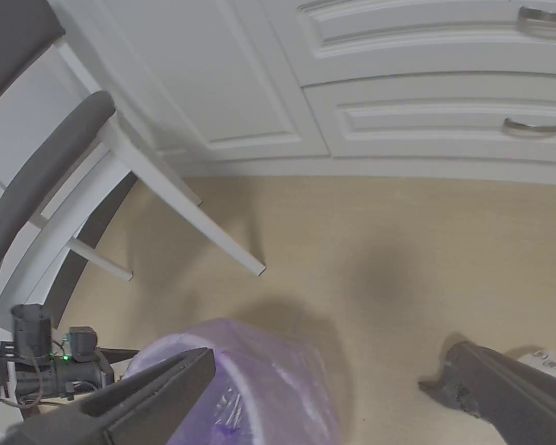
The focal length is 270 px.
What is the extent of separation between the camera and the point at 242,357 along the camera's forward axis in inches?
10.35

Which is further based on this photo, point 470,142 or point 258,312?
point 258,312

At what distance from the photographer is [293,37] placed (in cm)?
36.5

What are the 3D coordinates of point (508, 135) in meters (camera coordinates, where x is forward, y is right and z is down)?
(0.332, 0.384, -0.151)

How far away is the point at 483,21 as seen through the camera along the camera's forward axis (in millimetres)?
218

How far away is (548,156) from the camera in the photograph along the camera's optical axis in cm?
31.5

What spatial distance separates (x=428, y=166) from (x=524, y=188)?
0.213 meters

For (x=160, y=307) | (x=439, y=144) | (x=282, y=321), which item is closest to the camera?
(x=439, y=144)

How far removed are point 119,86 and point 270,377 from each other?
762 mm

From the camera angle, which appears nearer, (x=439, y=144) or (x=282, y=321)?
(x=439, y=144)

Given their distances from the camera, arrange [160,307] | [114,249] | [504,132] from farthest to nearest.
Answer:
[114,249] > [160,307] > [504,132]

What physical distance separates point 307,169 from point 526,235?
518 millimetres

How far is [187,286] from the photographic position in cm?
67.8

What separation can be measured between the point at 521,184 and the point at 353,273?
40.3cm

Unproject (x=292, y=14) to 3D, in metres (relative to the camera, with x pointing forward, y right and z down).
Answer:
(0.331, 0.009, -0.304)

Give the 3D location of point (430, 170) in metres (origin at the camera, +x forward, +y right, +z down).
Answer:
(0.498, 0.319, -0.111)

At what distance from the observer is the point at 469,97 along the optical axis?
31.8cm

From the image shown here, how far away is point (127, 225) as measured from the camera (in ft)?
3.309

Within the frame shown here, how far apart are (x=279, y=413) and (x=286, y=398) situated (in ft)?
0.073

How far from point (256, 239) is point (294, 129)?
275 mm

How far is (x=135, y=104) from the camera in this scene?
0.676 m

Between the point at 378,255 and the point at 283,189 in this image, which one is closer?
the point at 378,255

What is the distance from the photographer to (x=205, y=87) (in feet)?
1.758
